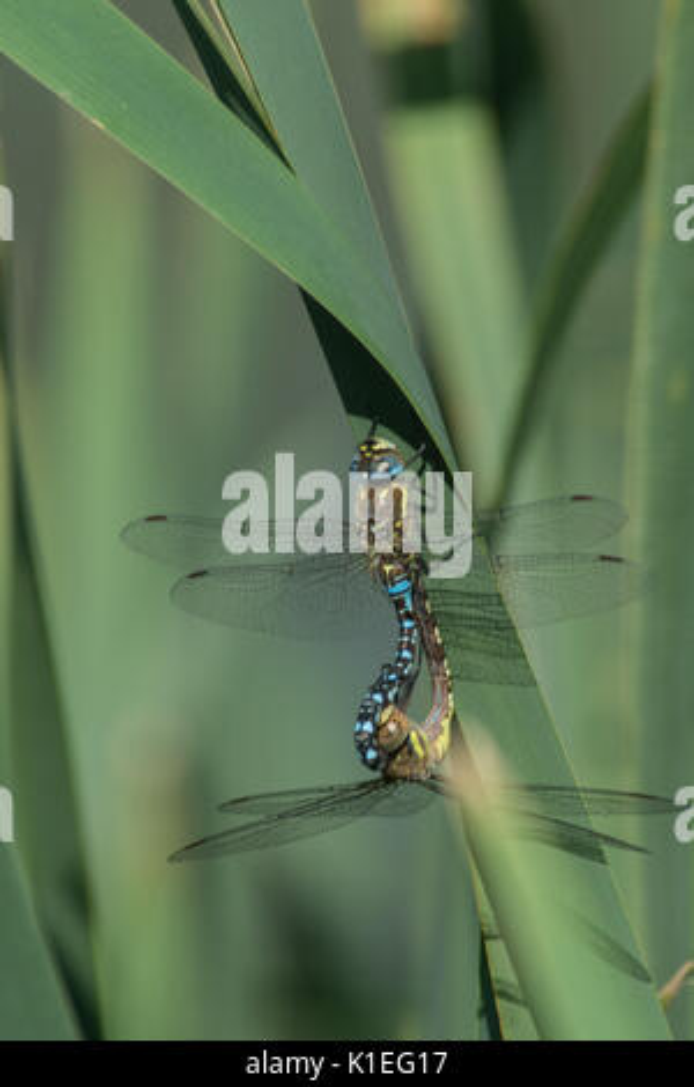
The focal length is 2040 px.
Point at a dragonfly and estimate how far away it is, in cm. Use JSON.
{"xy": [355, 602], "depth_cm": 35.2}
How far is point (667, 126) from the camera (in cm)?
29.4
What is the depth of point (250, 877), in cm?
44.3
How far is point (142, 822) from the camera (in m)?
0.442
